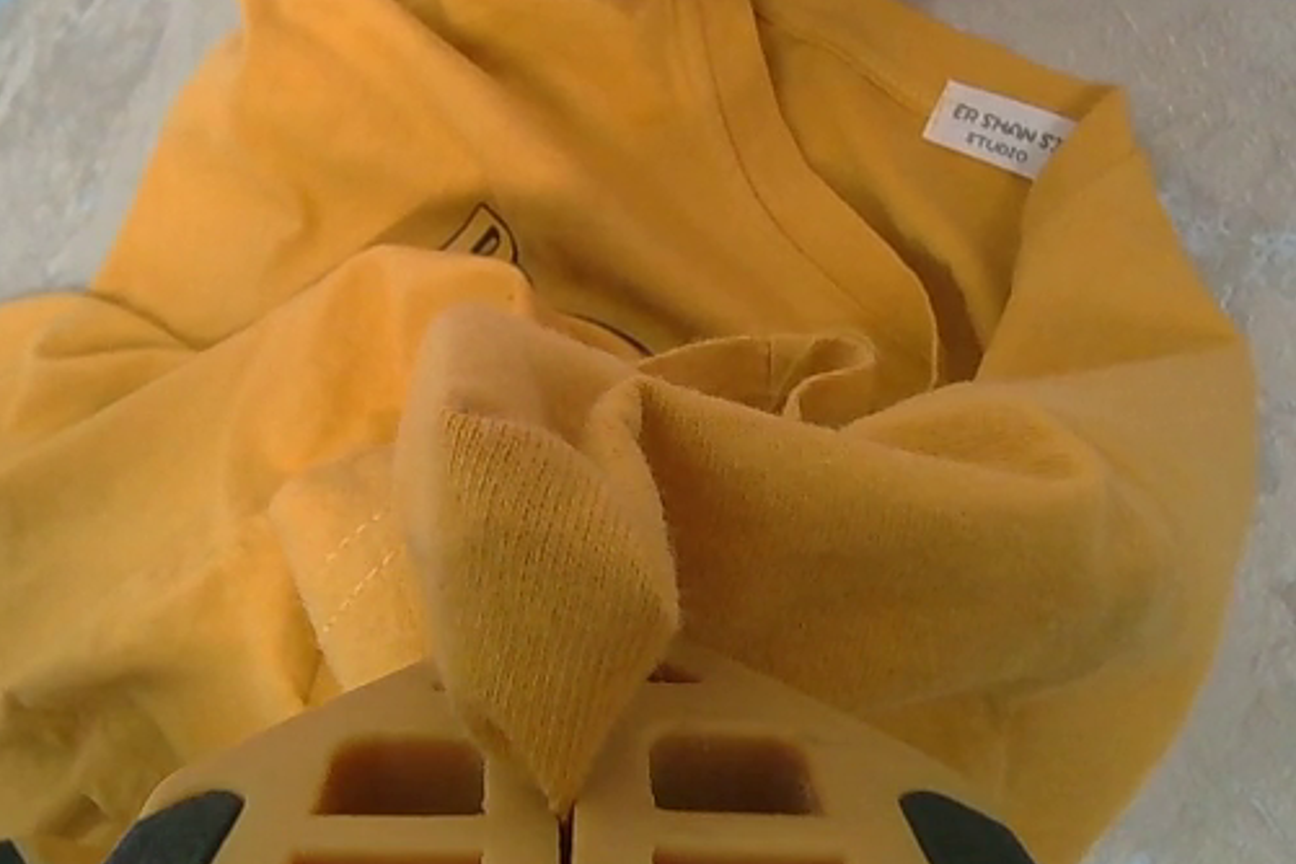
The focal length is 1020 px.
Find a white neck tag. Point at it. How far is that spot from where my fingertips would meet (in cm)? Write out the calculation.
Where the fingertips would meet: pixel (573, 674), depth ≈ 9.4 cm
White neck tag: pixel (999, 128), depth ≈ 26.1 cm
Ahead = object depth − fingertip depth = 26.1 − 9.4 = 16.7 cm
Right of the fingertips ≈ 11.1 cm
Down from the fingertips ≈ -8.0 cm
Straight-line distance = √(ahead² + right² + down²) = √(16.7² + 11.1² + (-8.0)²) = 21.6 cm
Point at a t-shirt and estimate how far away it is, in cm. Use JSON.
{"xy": [265, 366], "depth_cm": 33.0}
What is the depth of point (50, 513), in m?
0.366
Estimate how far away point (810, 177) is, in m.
0.275
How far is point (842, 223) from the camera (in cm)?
26.7
